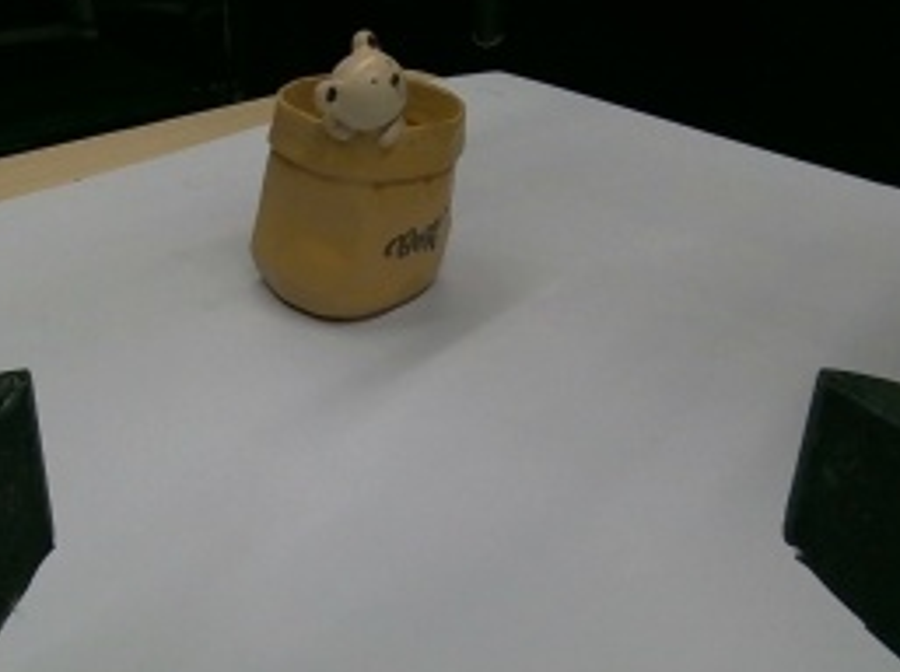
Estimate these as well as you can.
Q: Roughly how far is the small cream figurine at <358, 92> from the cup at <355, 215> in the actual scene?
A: About 1.8 in.
